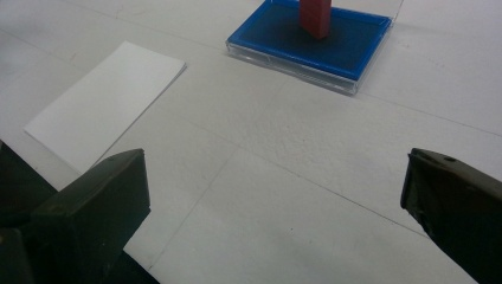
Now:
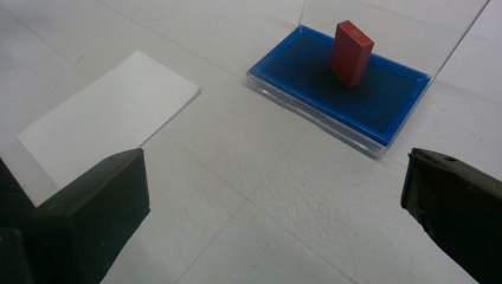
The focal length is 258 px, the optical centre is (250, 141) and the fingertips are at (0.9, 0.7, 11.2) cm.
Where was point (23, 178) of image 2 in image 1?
[33, 161]
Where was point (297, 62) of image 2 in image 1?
[270, 26]
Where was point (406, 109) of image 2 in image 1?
[372, 48]
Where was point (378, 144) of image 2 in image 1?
[350, 81]
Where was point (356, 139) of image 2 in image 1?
[331, 81]
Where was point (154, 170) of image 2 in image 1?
[151, 137]
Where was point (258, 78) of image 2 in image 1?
[237, 45]
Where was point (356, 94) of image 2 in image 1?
[326, 43]
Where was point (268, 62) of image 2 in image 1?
[244, 30]
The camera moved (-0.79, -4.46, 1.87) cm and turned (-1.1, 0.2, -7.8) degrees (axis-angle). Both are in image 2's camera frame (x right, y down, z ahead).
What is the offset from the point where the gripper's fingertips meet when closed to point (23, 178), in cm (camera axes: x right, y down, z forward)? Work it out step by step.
In image 1: (33, 161)
Lens distortion: small
Without the rotation = (33, 161) rotated by (1.1, -0.2, 7.8) degrees = (31, 126)
Disparity in y = 126 - 178 = -52 px
Pixels from centre = 126 - 141 = -15 px
Depth = (focal length * move down - pixels from centre * move ahead) / disparity = (258 * (-4.46) - (-15) * 1.87) / (-52) = (-1150.68 - (-28.05)) / (-52) = -1122.63 / (-52) = 21.6 cm
Right of the camera: about -19.2 cm
Down from the camera: about 3.1 cm
Offset = (right, down, depth) - fingertips = (-19.2, 3.1, 21.6) - (0.9, 0.7, 11.2) = (-20.1, 2.4, 10.4) cm
Between the fingers? no
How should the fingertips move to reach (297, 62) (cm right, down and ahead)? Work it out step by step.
In image 1: (270, 26)
Lens distortion: small
Without the rotation = (270, 26) rotated by (1.1, -0.2, 7.8) degrees = (285, 24)
Disparity in y = 24 - 62 = -38 px
Pixels from centre = 24 - 141 = -117 px
Depth = (focal length * move down - pixels from centre * move ahead) / disparity = (258 * (-4.46) - (-117) * 1.87) / (-38) = (-1150.68 - (-218.79)) / (-38) = -931.89 / (-38) = 24.5 cm
Right of the camera = (x - centre x) * depth / focal length = (297 - 250) * 24.5 / 258 = 4.5 cm
Down from the camera = (y - centre y) * depth / focal length = (62 - 141) * 24.5 / 258 = -7.5 cm
Offset = (right, down, depth) - fingertips = (4.5, -7.5, 24.5) - (0.9, 0.7, 11.2) = (3.6, -8.2, 13.3) cm
Between the fingers? no
